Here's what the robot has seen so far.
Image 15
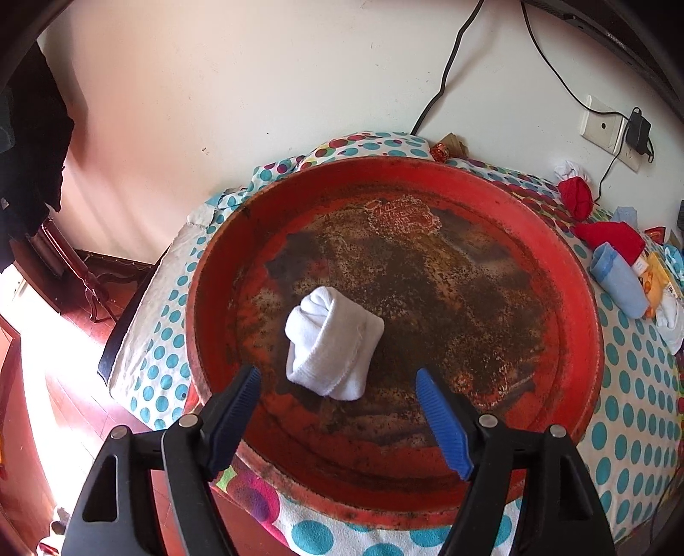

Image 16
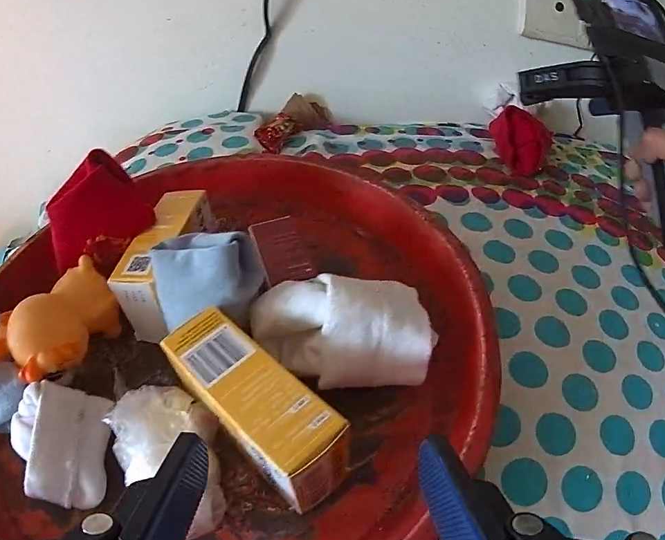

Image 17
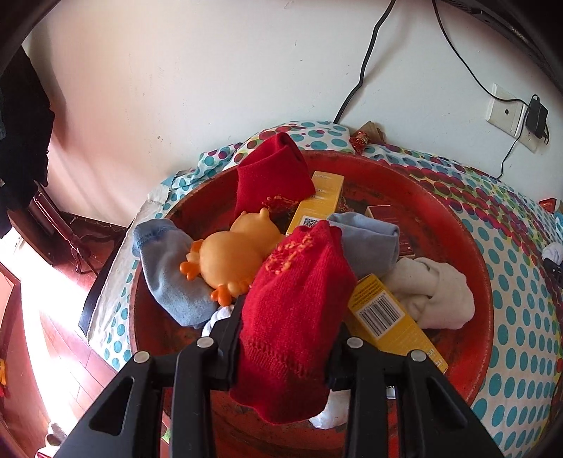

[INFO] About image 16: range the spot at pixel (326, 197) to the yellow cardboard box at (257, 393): 190 mm
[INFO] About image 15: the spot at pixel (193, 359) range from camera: 133 mm
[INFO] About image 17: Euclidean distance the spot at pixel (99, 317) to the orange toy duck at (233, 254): 417 mm
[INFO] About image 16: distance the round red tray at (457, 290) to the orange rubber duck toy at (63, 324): 209 mm
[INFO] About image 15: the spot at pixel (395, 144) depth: 320 mm
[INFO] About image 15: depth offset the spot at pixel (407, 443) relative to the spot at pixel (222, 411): 58 mm
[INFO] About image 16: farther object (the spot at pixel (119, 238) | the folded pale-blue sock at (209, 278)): the spot at pixel (119, 238)
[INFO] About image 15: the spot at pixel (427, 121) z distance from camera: 335 mm
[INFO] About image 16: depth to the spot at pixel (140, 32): 370 mm
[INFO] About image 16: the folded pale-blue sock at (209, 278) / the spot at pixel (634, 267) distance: 310 mm
